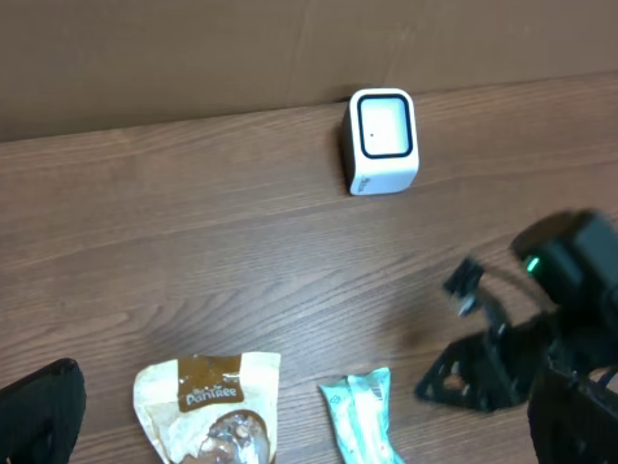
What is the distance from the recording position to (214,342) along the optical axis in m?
0.499

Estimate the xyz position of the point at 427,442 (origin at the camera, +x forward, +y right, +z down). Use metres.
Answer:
(0.500, 0.141, 0.250)

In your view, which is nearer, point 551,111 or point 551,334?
point 551,334

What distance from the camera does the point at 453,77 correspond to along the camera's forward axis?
0.674 meters

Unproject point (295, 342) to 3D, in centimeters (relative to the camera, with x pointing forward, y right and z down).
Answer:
(51.5, -1.7, 13.5)

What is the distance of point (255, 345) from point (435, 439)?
244mm

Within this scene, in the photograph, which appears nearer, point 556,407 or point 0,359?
point 556,407

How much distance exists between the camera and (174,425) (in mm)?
427

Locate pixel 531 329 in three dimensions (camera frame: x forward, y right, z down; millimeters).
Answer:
(366, 193, 84)

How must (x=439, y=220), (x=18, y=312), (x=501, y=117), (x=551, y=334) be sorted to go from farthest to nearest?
(x=501, y=117), (x=439, y=220), (x=18, y=312), (x=551, y=334)

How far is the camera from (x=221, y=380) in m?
0.461

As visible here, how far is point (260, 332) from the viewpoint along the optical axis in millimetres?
513

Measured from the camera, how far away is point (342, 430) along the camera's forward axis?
18.69 inches

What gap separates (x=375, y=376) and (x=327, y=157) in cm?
30.6

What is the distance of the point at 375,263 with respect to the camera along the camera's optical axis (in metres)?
0.570

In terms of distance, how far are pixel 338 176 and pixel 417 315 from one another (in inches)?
8.69

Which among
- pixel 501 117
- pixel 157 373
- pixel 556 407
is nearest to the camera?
pixel 556 407

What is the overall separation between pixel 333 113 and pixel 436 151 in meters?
0.170

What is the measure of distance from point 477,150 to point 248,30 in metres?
0.393

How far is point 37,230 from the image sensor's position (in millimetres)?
510

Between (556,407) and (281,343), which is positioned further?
(281,343)

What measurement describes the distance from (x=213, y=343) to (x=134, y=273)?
13.1cm

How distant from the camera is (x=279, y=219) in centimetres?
56.9
